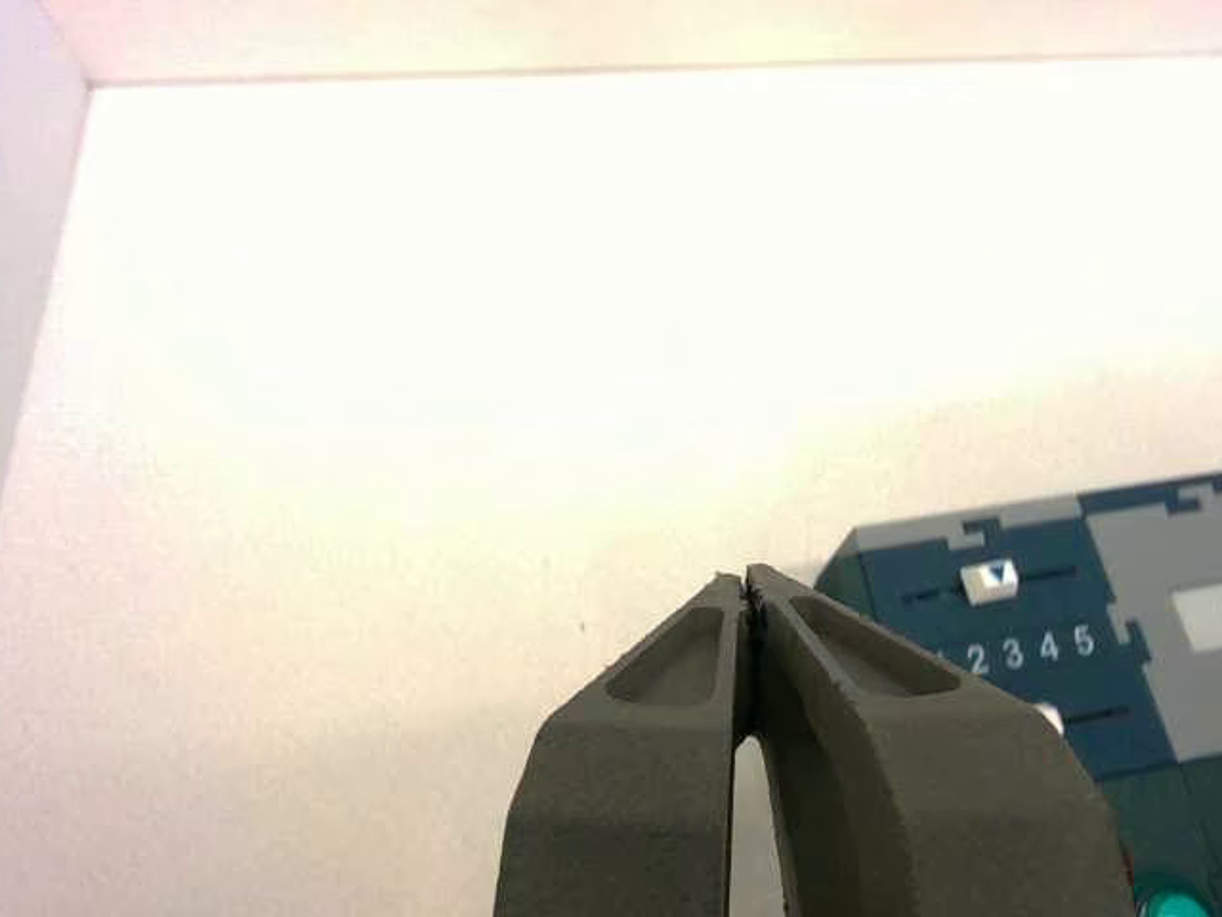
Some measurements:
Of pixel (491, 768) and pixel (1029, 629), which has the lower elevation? It's pixel (491, 768).
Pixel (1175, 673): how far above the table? It's 8.5 cm up.
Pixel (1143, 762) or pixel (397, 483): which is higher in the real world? Pixel (1143, 762) is higher.
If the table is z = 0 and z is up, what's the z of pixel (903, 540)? It's 8.6 cm up.
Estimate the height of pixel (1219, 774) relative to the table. It's 8.6 cm up.
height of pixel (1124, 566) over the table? It's 8.5 cm up.
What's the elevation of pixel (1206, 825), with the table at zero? Its height is 8.6 cm.
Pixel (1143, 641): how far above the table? Its height is 8.5 cm.
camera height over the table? The camera is at 40.2 cm.
